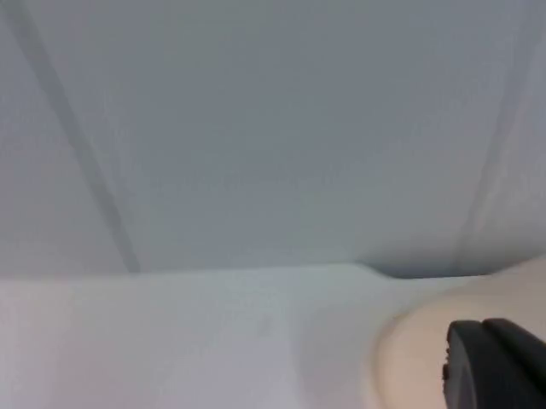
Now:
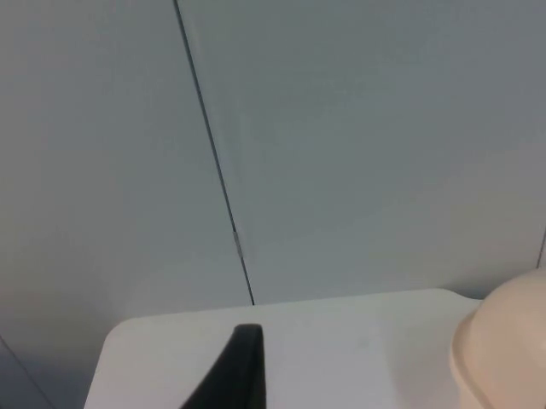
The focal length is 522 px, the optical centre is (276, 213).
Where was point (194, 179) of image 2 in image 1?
[10, 133]
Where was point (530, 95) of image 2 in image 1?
[456, 46]
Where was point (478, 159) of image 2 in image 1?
[387, 124]
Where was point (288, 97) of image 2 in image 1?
[135, 26]
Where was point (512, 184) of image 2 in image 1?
[424, 154]
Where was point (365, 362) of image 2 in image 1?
[244, 357]
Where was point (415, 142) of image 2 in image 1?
[311, 99]
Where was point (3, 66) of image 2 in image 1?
out of view
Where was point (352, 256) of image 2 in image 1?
[235, 230]
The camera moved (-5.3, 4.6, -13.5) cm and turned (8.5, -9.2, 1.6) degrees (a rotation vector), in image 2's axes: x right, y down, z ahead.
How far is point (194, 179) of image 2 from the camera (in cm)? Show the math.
Same point in image 1: (10, 133)
Lens distortion: small
With the camera's turn undone = (10, 133) rotated by (-8.5, 9.2, -1.6) degrees = (110, 220)
Disparity in x = 110 − 194 = -84 px
Pixels from centre = 110 − 276 = -166 px
Depth = (focal length × move right − pixels from centre × move ahead) ÷ disparity = (522 × (-5.3) − (-166) × (-13.5)) ÷ (-84) = (-2766.6 − 2241) ÷ (-84) = -5007.6 ÷ (-84) = 59.6 cm
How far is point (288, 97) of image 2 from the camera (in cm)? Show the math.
Same point in image 1: (135, 26)
Lens distortion: small
With the camera's turn undone = (135, 26) rotated by (-8.5, 9.2, -1.6) degrees = (222, 116)
Disparity in x = 222 − 288 = -66 px
Pixels from centre = 222 − 276 = -54 px
Depth = (focal length × move right − pixels from centre × move ahead) ÷ disparity = (522 × (-5.3) − (-54) × (-13.5)) ÷ (-66) = (-2766.6 − 729) ÷ (-66) = -3495.6 ÷ (-66) = 53.0 cm
